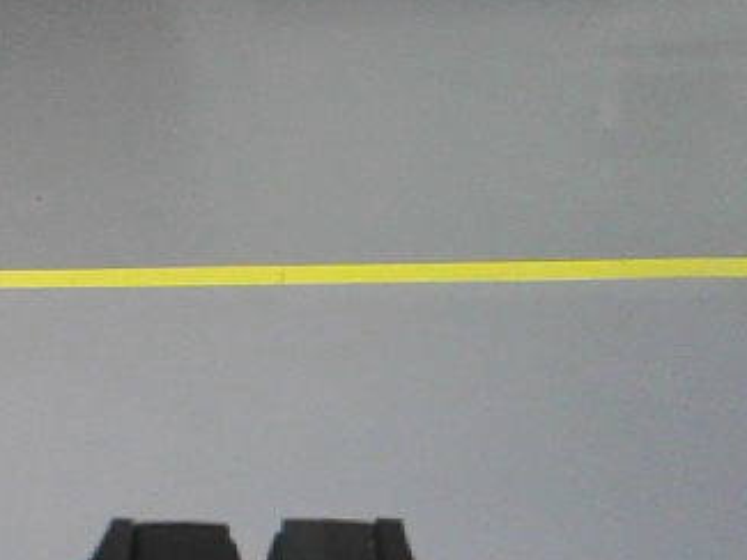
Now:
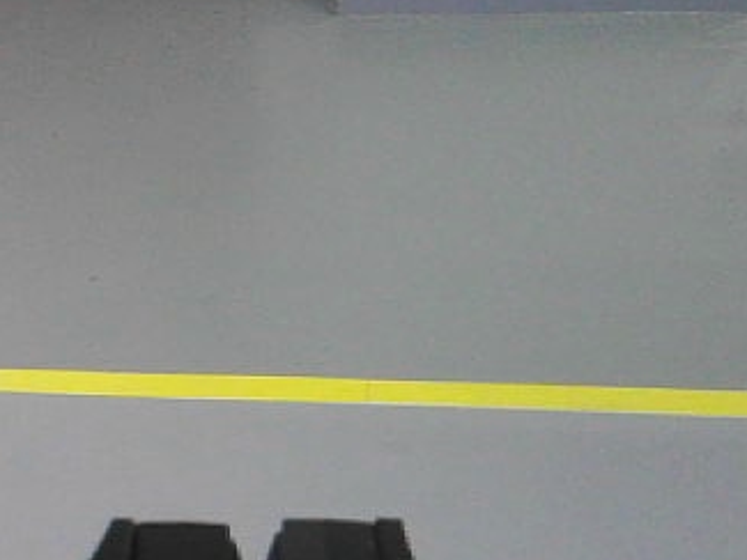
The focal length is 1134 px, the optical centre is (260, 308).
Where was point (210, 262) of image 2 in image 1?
[143, 181]
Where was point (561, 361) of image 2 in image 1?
[449, 244]
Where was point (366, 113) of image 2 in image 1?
[280, 57]
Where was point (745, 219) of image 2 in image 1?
[607, 130]
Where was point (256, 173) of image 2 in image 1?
[182, 109]
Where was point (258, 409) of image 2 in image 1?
[190, 292]
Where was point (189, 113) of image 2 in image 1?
[120, 62]
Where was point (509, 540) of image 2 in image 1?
[402, 376]
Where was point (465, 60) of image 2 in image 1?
[368, 11]
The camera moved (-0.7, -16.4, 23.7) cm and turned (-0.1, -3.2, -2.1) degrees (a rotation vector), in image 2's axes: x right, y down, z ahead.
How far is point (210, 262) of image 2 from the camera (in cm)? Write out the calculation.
In image 1: (143, 181)
Lens distortion: small
Without the rotation = (143, 181) rotated by (0.1, 3.2, 2.1) degrees = (211, 176)
Shift in y = 176 − 262 = -86 px
Pixels from centre = 176 − 308 = -132 px
Depth = (focal length × move down − pixels from centre × move ahead) / shift = (1134 × (-16.4) − (-132) × 23.7) / (-86) = (-18597.6 − (-3128.4)) / (-86) = -15469.2 / (-86) = 179.9 cm
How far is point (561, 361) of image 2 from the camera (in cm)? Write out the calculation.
In image 1: (449, 244)
Lens distortion: small
Without the rotation = (449, 244) rotated by (0.1, 3.2, 2.1) degrees = (517, 250)
Shift in y = 250 − 361 = -111 px
Pixels from centre = 250 − 308 = -58 px
Depth = (focal length × move down − pixels from centre × move ahead) / shift = (1134 × (-16.4) − (-58) × 23.7) / (-111) = (-18597.6 − (-1374.6)) / (-111) = -17223 / (-111) = 155.2 cm
